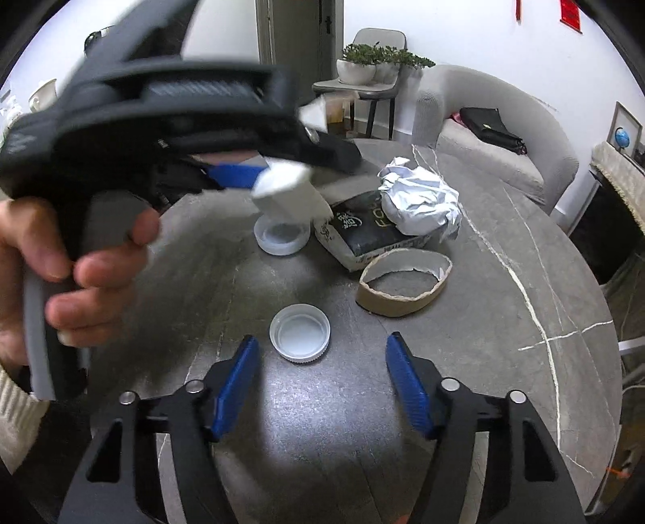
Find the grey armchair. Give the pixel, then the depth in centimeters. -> (485, 153), 69.7 centimetres
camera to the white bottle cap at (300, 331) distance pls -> about 13.2 centimetres
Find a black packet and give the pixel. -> (375, 230)
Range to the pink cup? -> I don't see a pink cup.
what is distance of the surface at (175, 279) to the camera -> about 15.7 centimetres
